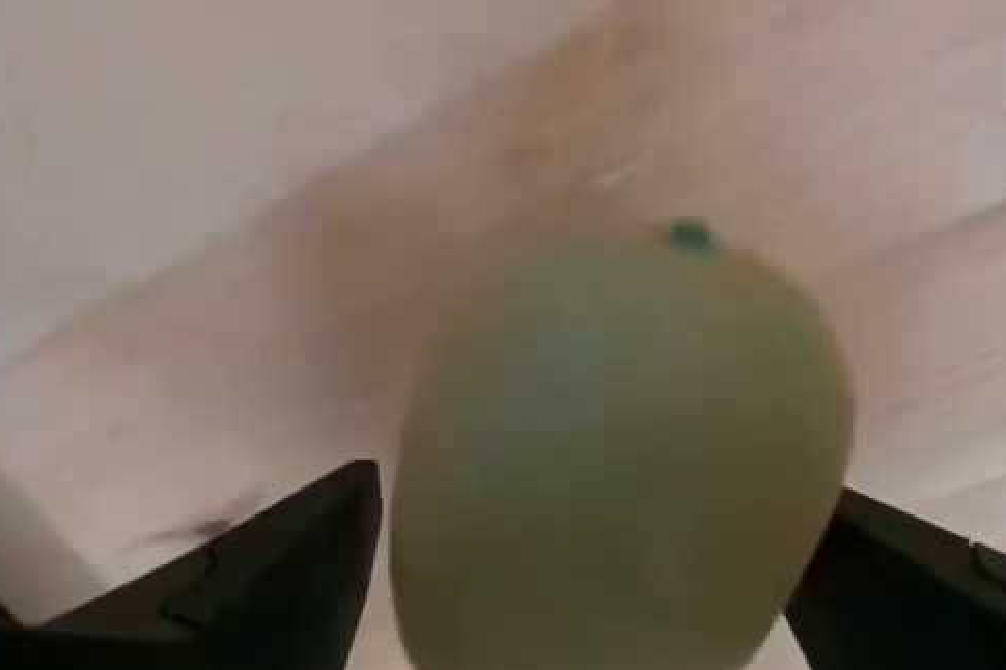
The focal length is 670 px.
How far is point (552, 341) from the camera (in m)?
0.082
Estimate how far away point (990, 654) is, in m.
0.061
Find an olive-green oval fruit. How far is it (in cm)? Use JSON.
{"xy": [619, 478], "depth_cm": 8.2}
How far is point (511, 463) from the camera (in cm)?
8.5
